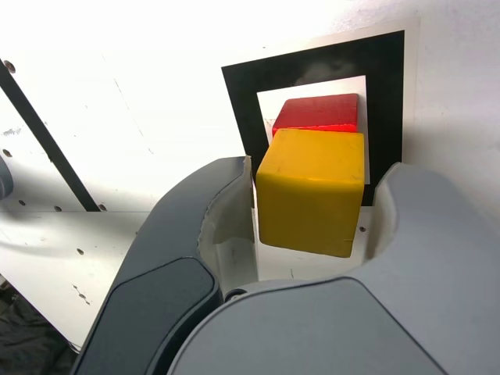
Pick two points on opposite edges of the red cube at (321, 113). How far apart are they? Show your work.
Actual size ≈ 4.0 cm
Edge pixels: (277, 115), (358, 112)
Size in the image = √((358 - 277)² + (115 - 112)²) = 81 px
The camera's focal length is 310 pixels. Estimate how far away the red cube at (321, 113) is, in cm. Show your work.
Distance from the camera = focal length · actual size / size in the image = 310 · 4.0 / 81 = 15.3 cm
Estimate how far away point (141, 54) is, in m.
0.190
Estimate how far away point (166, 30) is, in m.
0.177
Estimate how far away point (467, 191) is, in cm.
18.0
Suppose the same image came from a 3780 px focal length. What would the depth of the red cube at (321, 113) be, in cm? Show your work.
Distance from the camera = focal length · actual size / size in the image = 3780 · 4.0 / 81 = 186.7 cm
